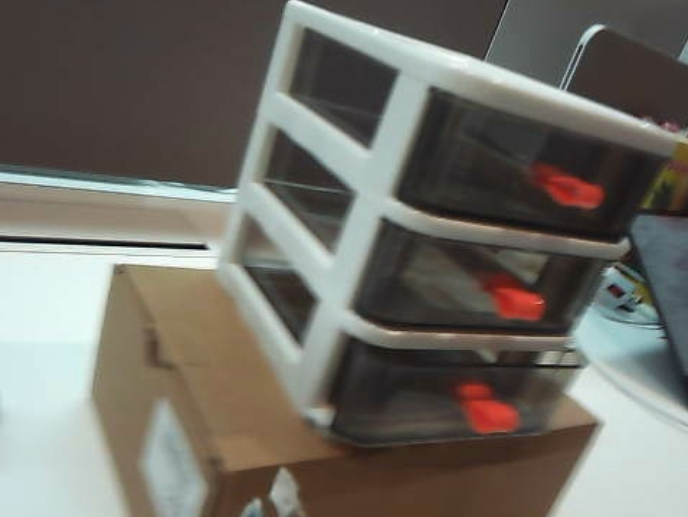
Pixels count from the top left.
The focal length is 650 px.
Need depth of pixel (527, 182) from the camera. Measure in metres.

0.273 m

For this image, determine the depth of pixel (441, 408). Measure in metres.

0.300 m

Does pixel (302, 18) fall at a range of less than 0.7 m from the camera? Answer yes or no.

yes

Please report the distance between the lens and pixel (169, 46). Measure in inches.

26.2 in

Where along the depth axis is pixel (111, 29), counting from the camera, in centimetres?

63.2 cm

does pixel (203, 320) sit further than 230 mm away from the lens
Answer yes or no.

yes

